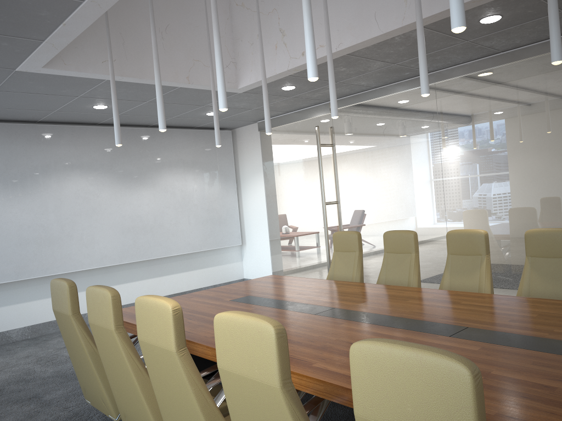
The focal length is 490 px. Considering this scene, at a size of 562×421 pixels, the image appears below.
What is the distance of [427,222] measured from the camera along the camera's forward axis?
727cm

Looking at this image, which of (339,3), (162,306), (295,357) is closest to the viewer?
(162,306)

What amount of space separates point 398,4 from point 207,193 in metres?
6.05

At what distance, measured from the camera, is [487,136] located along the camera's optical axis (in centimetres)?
649

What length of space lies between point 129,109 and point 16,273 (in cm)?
311

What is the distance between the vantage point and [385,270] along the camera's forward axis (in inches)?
223

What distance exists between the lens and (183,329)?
2.55 metres

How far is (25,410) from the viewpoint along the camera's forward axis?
487cm

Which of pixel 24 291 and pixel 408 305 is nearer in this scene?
pixel 408 305

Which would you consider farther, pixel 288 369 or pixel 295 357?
pixel 295 357

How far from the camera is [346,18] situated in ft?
17.6

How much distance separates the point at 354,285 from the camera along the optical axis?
5165 millimetres

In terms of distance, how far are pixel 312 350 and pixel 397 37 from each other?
3621mm

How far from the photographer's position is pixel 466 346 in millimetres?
2936

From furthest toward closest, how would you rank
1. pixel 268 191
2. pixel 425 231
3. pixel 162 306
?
pixel 268 191 > pixel 425 231 > pixel 162 306

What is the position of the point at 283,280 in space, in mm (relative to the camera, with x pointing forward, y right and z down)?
(5877, 30, 852)

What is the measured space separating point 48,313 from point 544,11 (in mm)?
8131

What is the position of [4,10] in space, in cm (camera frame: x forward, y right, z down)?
(371, -211, -153)

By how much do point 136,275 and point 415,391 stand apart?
8337mm

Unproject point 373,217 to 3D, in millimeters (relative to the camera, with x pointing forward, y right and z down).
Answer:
(7997, 1520, 113)

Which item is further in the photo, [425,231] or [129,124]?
[129,124]

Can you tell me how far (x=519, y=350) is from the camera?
2790 mm

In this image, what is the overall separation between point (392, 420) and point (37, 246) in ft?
25.0
